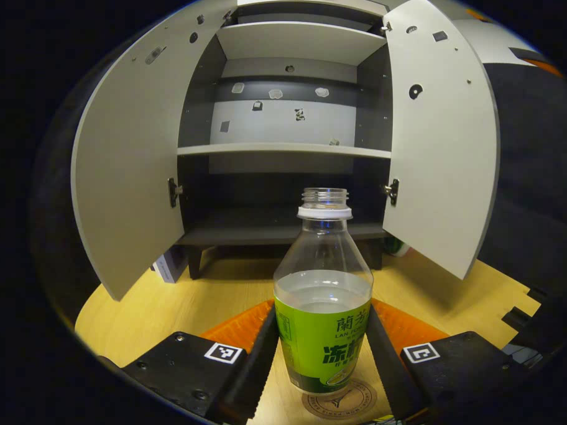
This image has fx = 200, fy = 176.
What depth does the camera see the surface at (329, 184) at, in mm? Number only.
633
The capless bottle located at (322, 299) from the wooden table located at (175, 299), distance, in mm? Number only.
392
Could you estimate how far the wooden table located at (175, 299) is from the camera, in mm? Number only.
342
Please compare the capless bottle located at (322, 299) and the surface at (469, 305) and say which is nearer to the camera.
capless bottle located at (322, 299)
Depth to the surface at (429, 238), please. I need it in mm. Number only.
254
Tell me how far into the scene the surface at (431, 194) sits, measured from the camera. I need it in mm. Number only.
251
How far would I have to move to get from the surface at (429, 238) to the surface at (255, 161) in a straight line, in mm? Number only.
527
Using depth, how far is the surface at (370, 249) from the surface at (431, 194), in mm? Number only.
238
